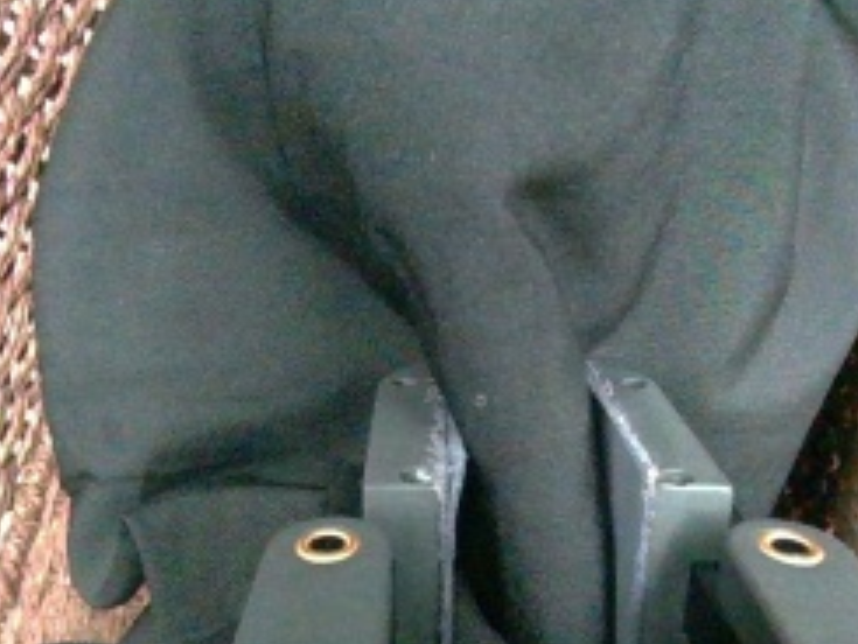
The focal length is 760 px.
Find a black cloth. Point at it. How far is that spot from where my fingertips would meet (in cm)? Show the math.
Where the fingertips would meet: pixel (509, 425), depth ≈ 11.4 cm
Black cloth: pixel (492, 166), depth ≈ 7.8 cm
Forward = object depth − fingertip depth = 7.8 − 11.4 = -3.6 cm
Right of the fingertips ≈ -0.5 cm
Down from the fingertips ≈ -2.9 cm
Straight-line distance = √(forward² + right² + down²) = √((-3.6)² + (-0.5)² + (-2.9)²) = 4.6 cm
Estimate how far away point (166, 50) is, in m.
0.090
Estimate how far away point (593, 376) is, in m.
0.092
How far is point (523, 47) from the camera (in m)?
0.079
